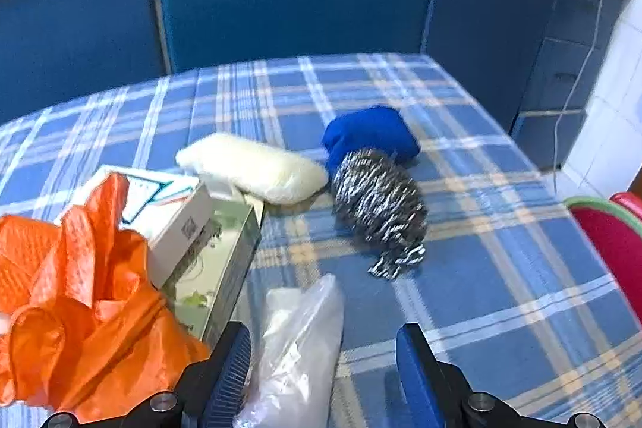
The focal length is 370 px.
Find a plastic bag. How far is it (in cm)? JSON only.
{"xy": [283, 412], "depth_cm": 11.9}
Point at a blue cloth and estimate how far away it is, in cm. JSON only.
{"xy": [379, 128], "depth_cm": 23.6}
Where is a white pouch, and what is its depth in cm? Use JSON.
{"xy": [280, 176], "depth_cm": 21.0}
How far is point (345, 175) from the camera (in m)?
0.19
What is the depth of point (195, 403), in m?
0.07
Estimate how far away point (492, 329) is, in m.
0.17
